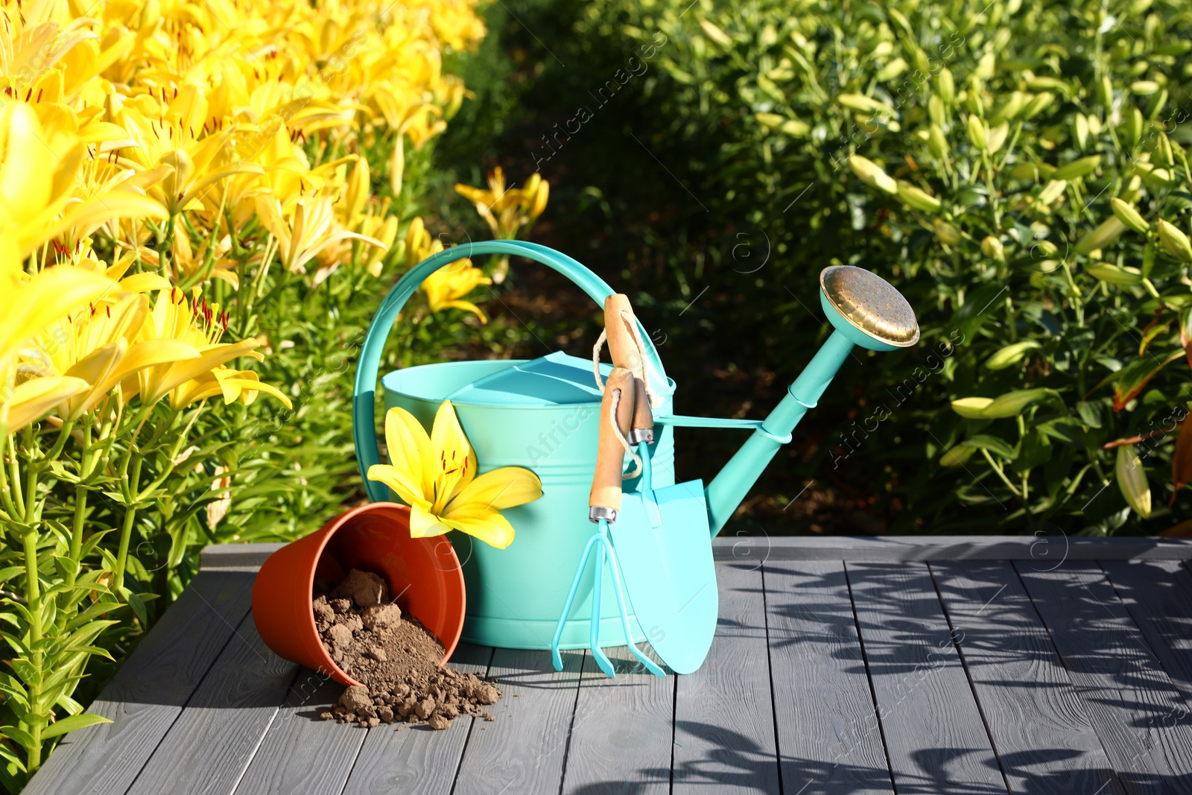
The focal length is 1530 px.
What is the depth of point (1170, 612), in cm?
107.5
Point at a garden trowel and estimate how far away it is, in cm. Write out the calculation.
Pixel: (661, 530)
Opposite edges: (615, 294), (690, 670)
Span in the image = sqrt((690 - 615)**2 + (670 - 294)**2) = 383 px
Physical span ~ 24.6 cm
Depth = focal length * physical span / span in the image = 1530 * 24.6 / 383 = 98.3 cm
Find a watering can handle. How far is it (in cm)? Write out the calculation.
Pixel: (404, 294)
Opposite edges: (352, 397), (583, 266)
Span in the image = sqrt((583 - 352)**2 + (397 - 266)**2) = 266 px
Physical span ~ 18.1 cm
Depth = focal length * physical span / span in the image = 1530 * 18.1 / 266 = 104.1 cm
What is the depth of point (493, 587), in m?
1.023
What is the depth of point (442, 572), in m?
1.003
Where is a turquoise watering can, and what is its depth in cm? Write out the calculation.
Pixel: (568, 441)
Opposite edges: (372, 498), (911, 322)
Span in the image = sqrt((911 - 372)**2 + (498 - 322)**2) = 567 px
Physical span ~ 37.4 cm
Depth = focal length * physical span / span in the image = 1530 * 37.4 / 567 = 100.9 cm
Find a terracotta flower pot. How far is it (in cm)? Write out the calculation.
Pixel: (365, 552)
Opposite edges: (253, 602), (458, 562)
Span in the image = sqrt((458 - 253)**2 + (602 - 562)**2) = 209 px
Physical span ~ 13.7 cm
Depth = focal length * physical span / span in the image = 1530 * 13.7 / 209 = 100.3 cm
